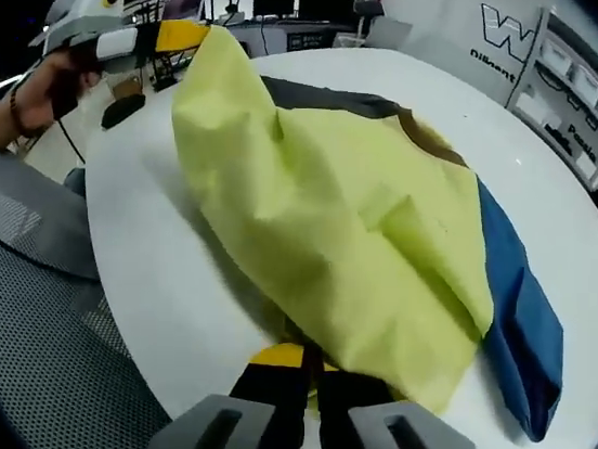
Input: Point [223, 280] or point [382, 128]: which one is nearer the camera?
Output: point [223, 280]
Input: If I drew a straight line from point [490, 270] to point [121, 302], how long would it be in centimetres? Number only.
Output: 28.7
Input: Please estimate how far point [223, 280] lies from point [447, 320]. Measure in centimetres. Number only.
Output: 15.0
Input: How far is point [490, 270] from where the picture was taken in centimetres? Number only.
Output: 13.7
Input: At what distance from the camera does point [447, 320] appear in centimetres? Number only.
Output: 11.9
